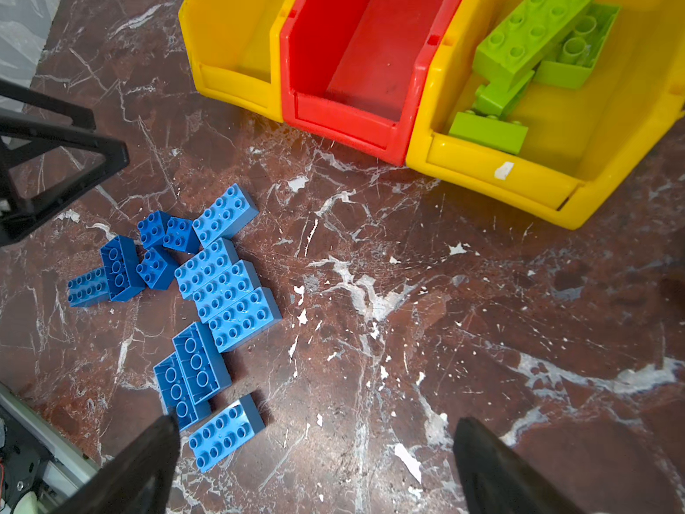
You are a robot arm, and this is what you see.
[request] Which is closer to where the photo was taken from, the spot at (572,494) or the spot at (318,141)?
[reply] The spot at (572,494), by the look of it.
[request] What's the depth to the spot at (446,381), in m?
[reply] Approximately 0.235 m.
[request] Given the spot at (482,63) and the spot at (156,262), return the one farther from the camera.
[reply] The spot at (156,262) is further.
